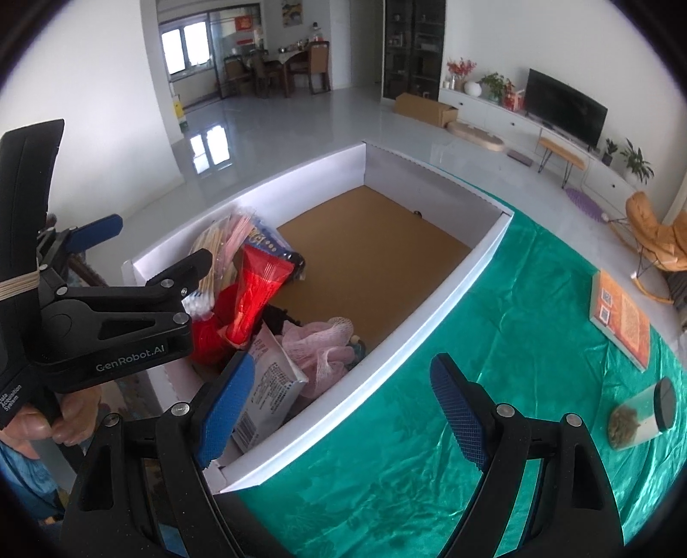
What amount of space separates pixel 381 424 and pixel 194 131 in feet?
12.645

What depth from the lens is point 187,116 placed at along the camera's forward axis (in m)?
3.174

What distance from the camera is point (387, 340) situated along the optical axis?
204 millimetres

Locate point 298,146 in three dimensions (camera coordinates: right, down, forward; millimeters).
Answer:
(-364, -1189, 2043)

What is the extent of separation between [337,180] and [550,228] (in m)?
1.642

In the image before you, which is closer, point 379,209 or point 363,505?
point 363,505

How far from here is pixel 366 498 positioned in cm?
20.2

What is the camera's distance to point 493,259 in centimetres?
39.7

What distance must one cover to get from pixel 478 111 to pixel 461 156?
0.891m

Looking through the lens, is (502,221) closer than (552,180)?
Yes

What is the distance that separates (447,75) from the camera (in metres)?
2.085

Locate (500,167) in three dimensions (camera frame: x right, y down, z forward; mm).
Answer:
(1348, -984, 1781)

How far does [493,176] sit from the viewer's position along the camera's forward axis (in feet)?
5.525

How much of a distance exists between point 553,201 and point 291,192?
2136 mm

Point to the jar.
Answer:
[640, 419]

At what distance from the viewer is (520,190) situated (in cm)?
157.5

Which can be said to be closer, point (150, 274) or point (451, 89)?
point (150, 274)

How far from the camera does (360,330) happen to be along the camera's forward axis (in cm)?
32.8
